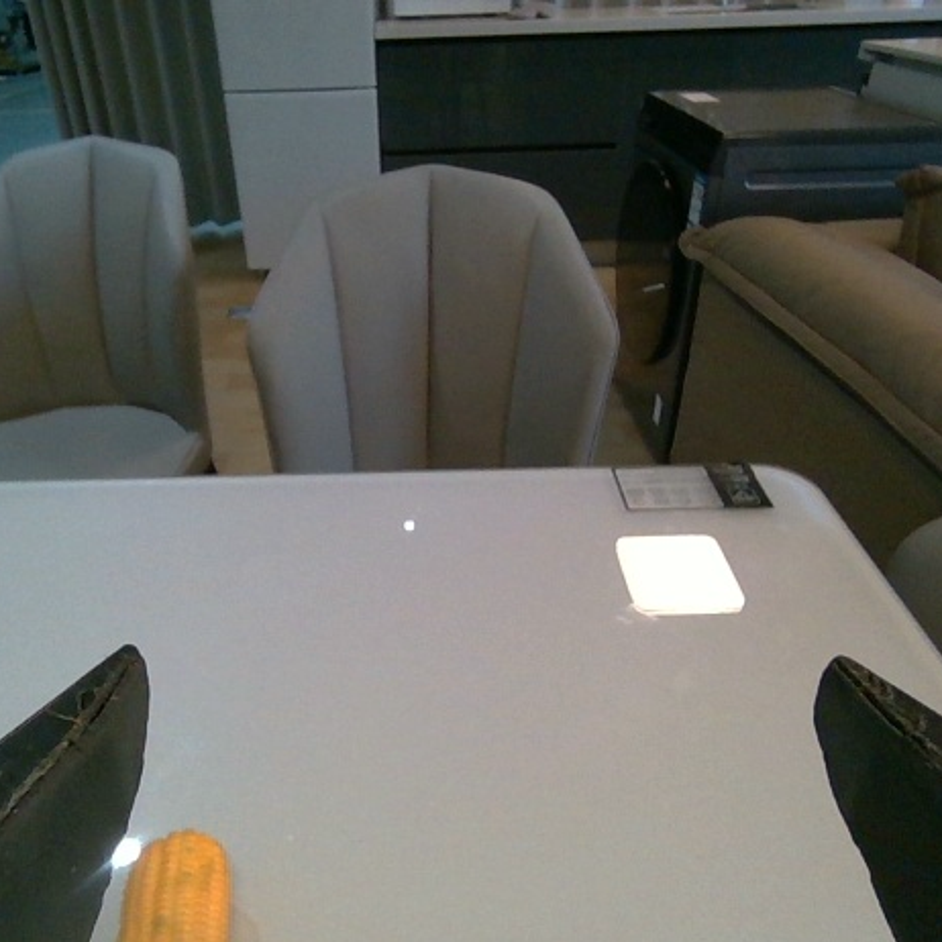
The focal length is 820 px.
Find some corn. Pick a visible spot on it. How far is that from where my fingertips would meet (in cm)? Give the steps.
Where the fingertips would meet: pixel (478, 681), depth ≈ 10.0 cm
Corn: pixel (178, 910), depth ≈ 35.1 cm
Forward = object depth - fingertip depth = 35.1 - 10.0 = 25.1 cm
Right of the fingertips ≈ -11.1 cm
Down from the fingertips ≈ 15.7 cm
Total distance = √(forward² + right² + down²) = √(25.1² + (-11.1)² + 15.7²) = 31.6 cm
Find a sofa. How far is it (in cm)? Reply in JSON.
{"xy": [906, 349], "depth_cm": 115.6}
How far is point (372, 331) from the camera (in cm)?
109.1
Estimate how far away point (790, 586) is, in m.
0.68
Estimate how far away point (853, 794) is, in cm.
9.2
